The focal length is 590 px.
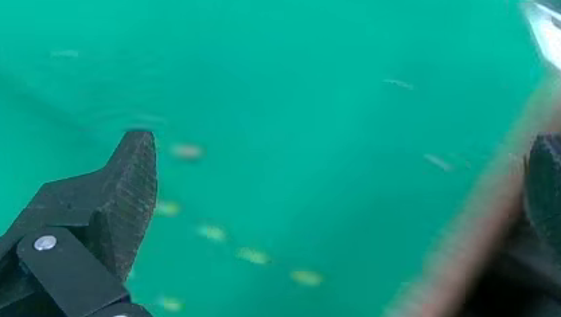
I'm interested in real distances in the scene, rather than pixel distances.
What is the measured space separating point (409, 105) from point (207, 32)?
0.213m

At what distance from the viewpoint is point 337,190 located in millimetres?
497

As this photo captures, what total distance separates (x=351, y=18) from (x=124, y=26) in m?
0.242

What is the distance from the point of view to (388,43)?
0.510m

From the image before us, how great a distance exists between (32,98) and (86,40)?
0.084 meters

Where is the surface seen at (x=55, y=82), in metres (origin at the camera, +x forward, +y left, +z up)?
(0.624, 0.236, 0.081)

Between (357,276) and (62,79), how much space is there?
0.370 meters

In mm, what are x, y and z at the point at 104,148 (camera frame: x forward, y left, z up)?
(587, 173, 11)

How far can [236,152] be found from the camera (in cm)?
53.5

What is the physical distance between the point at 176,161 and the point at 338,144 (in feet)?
0.507

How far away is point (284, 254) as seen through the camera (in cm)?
50.0

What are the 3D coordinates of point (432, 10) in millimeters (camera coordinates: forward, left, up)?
(502, -134, 131)

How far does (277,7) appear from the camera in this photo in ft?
1.814

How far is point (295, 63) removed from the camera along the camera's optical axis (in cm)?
53.5

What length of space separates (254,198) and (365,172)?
0.100 meters

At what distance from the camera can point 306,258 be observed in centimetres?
49.4

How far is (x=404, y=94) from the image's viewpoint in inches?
19.51

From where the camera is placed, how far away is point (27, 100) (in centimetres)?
63.2
